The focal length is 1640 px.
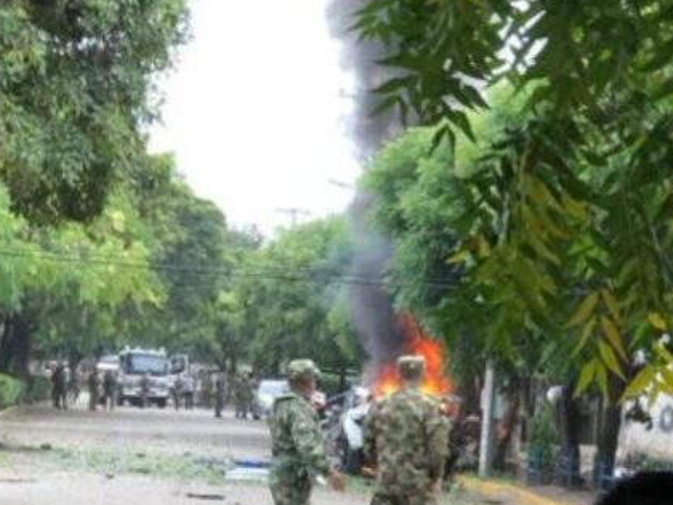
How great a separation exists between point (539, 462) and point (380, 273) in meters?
9.22

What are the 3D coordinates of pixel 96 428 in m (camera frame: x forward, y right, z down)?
(41.96, -6.17, 4.54)

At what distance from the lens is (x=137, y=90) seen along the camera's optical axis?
52.5ft

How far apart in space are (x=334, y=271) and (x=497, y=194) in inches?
1654

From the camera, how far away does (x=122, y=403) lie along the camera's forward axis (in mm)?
66086

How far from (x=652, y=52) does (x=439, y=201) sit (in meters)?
17.9

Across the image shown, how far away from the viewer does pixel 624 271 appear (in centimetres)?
310

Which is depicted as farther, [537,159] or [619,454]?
[619,454]

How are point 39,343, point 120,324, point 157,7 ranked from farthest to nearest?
point 39,343 > point 120,324 > point 157,7

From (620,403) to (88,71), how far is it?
12.6 metres

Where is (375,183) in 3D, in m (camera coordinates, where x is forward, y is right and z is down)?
(27.31, 0.65, -1.15)

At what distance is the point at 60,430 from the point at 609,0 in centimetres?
3847

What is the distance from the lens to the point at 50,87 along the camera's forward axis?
15.0m

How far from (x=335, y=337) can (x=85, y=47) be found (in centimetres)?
3136

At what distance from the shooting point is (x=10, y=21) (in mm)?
14069

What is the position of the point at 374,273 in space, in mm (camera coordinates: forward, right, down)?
(38279, 880, 487)

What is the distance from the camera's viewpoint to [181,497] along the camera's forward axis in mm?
21468

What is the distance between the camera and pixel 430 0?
8.96 ft

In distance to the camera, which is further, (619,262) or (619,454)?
(619,454)

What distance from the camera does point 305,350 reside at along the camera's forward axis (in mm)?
54969

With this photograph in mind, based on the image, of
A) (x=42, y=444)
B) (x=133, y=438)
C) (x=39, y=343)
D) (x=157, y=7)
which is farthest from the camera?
(x=39, y=343)

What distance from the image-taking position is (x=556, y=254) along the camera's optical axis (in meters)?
3.04
